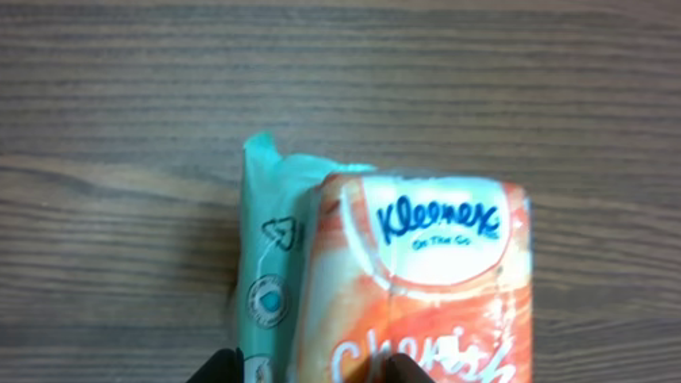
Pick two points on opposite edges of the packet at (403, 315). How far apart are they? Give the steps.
Actual span ≈ 5.2 cm
Edge pixels: (299, 315), (530, 315)
Apparent span = 530 - 299 = 231 px
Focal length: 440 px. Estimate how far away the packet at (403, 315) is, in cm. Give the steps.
Depth = focal length × actual span / apparent span = 440 × 5.2 / 231 = 9.9 cm
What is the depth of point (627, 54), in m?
0.277
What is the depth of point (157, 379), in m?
0.200
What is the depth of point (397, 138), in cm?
23.5
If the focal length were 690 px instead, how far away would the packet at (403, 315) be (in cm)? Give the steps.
Depth = focal length × actual span / apparent span = 690 × 5.2 / 231 = 15.5 cm
